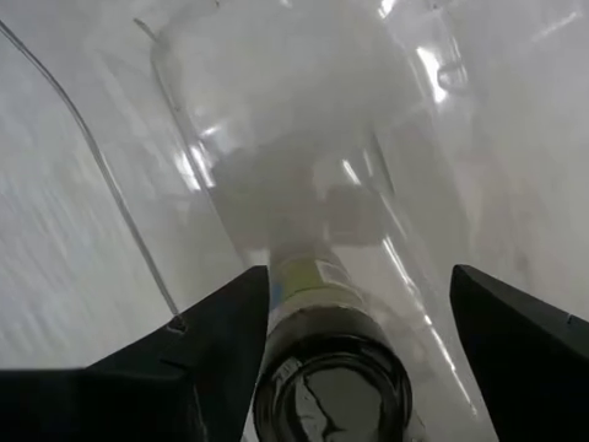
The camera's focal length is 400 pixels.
Input: Need the closer of the surface at (552, 109) and the black lid at (331, 393) to the camera.
(A) the black lid at (331, 393)
(B) the surface at (552, 109)
Output: A
Input: Find the depth of the surface at (357, 179).
(A) 2.9 inches
(B) 5.8 inches
(C) 8.3 inches
(D) 4.1 inches
Output: C
Input: What depth does the camera see the surface at (431, 235) at?
(A) 16.9 inches
(B) 8.5 inches
Output: B
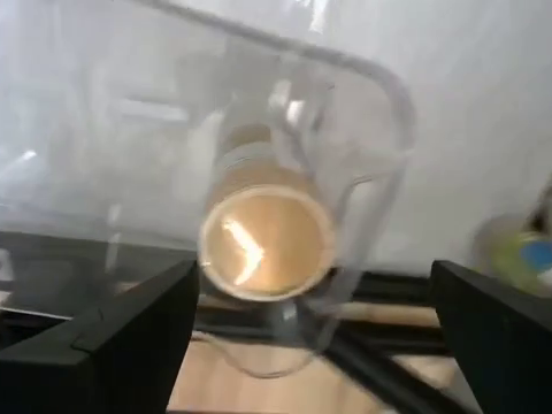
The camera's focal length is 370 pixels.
Input: Need the closer of the surface at (240, 367) and the surface at (273, 231) to the camera.
(A) the surface at (273, 231)
(B) the surface at (240, 367)
Output: A
Input: Find the depth of the surface at (362, 76).
(A) 9.8 inches
(B) 25.5 inches
(C) 15.8 inches
Output: A
Input: What depth does the camera see the tan-lidded spice jar at (265, 235) at?
(A) 1.5 inches
(B) 0.7 inches
(C) 3.0 inches
(D) 6.4 inches
Output: D
